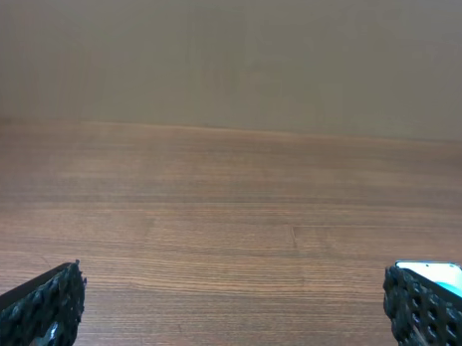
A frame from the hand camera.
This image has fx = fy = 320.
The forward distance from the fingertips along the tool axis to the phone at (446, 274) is 0.169 m.
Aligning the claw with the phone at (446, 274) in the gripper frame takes 0.205 m to the right and 0.164 m down.
